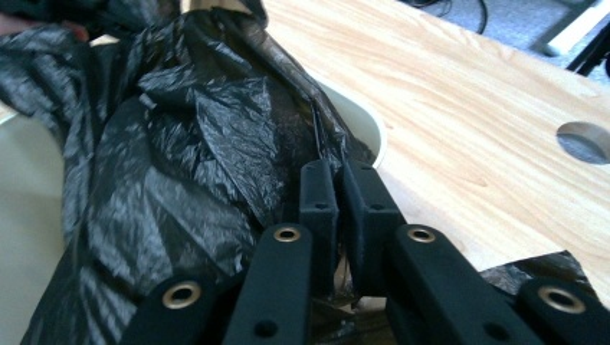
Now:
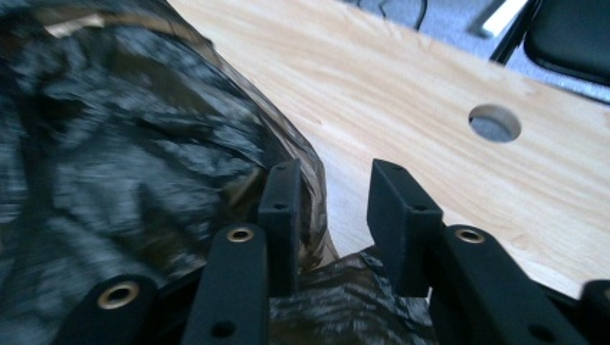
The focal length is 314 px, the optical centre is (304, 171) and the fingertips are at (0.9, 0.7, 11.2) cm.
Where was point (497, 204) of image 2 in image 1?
[591, 231]
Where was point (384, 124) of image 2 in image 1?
[460, 134]
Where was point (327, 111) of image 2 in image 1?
[399, 117]
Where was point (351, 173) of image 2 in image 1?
[425, 183]
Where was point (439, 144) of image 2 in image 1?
[522, 160]
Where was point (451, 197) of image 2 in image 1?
[536, 218]
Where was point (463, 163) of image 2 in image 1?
[551, 182]
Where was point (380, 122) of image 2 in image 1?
[456, 133]
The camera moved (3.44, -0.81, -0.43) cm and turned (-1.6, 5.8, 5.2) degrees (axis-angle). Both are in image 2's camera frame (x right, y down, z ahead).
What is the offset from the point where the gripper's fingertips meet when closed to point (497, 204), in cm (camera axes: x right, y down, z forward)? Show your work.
In image 1: (591, 231)
Lens distortion: small
Without the rotation = (591, 231) rotated by (1.6, -5.8, -5.2) degrees = (540, 195)
Shift in x = 540 - 497 = 43 px
Pixels from centre = 540 - 304 = 236 px
Depth = (focal length * move right - pixels from centre * move ahead) / shift = (314 * 3.44 - 236 * (-0.43)) / 43 = (1080.16 - (-101.48)) / 43 = 1181.64 / 43 = 27.5 cm
Right of the camera ~ 17.1 cm
Down from the camera ~ 2.9 cm
Offset = (right, down, depth) - fingertips = (17.1, 2.9, 27.5) - (0.9, 0.7, 11.2) = (16.2, 2.2, 16.3) cm
If I closed now, would that point be between the fingertips? no
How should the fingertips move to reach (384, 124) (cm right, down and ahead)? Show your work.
In image 1: (460, 134)
Lens distortion: small
Without the rotation = (460, 134) rotated by (1.6, -5.8, -5.2) degrees = (419, 115)
Shift in x = 419 - 384 = 35 px
Pixels from centre = 419 - 304 = 115 px
Depth = (focal length * move right - pixels from centre * move ahead) / shift = (314 * 3.44 - 115 * (-0.43)) / 35 = (1080.16 - (-49.45)) / 35 = 1129.61 / 35 = 32.3 cm
Right of the camera = (x - centre x) * depth / focal length = (384 - 304) * 32.3 / 314 = 8.2 cm
Down from the camera = (y - centre y) * depth / focal length = (124 - 171) * 32.3 / 314 = -4.8 cm
Offset = (right, down, depth) - fingertips = (8.2, -4.8, 32.3) - (0.9, 0.7, 11.2) = (7.3, -5.5, 21.1) cm
If I closed now, would that point be between the fingertips? no
